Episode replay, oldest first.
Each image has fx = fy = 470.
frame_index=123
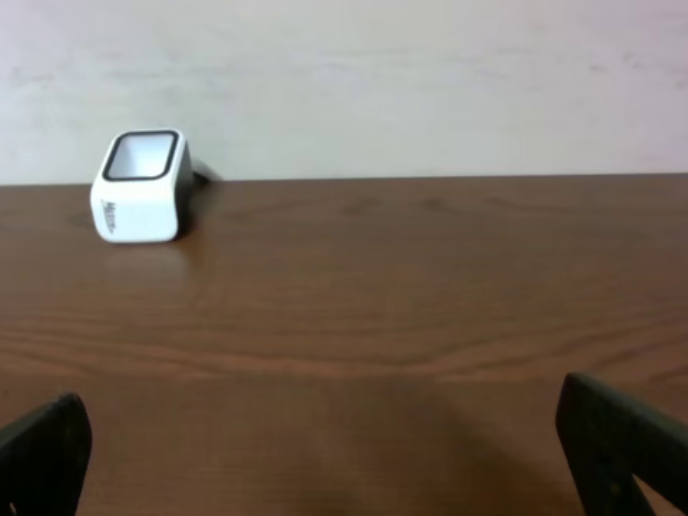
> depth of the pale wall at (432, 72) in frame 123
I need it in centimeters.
54.7 cm
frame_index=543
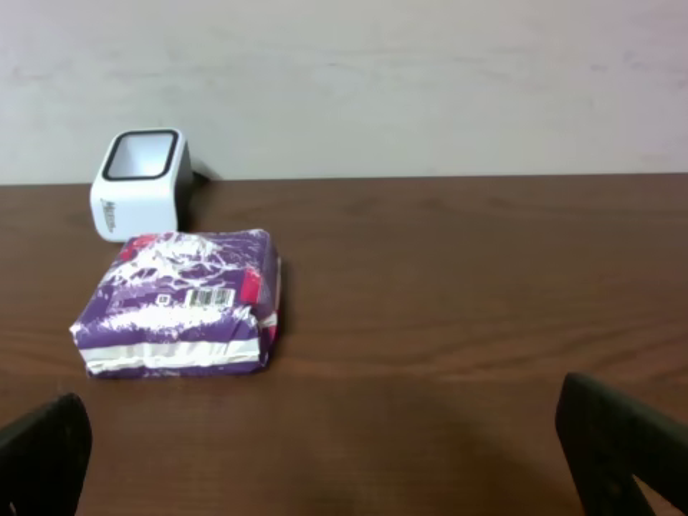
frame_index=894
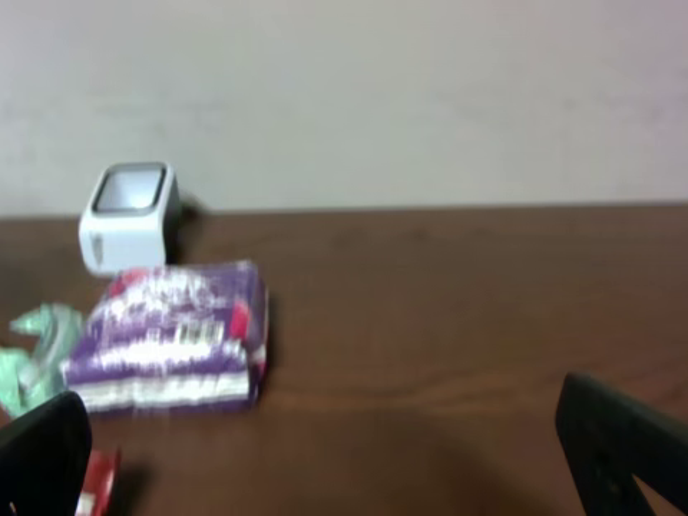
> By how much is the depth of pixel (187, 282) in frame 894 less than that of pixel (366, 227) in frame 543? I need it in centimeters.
16.1 cm
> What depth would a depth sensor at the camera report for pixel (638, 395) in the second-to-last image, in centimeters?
30.8 cm
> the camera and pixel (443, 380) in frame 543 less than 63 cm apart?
yes
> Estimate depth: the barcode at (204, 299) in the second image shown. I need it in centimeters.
30.2 cm
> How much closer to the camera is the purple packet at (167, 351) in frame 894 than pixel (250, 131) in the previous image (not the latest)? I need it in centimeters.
28.5 cm
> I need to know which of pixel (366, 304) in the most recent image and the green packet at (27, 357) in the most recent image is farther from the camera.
pixel (366, 304) in the most recent image
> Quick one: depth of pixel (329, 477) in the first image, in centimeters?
26.0 cm
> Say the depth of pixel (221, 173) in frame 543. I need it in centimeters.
61.2 cm
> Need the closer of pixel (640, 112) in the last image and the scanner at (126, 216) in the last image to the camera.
the scanner at (126, 216) in the last image
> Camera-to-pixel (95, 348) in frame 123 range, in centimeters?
34.5 cm
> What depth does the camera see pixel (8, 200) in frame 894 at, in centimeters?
60.7 cm
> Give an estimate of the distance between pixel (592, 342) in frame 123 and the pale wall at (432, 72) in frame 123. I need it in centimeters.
34.8 cm
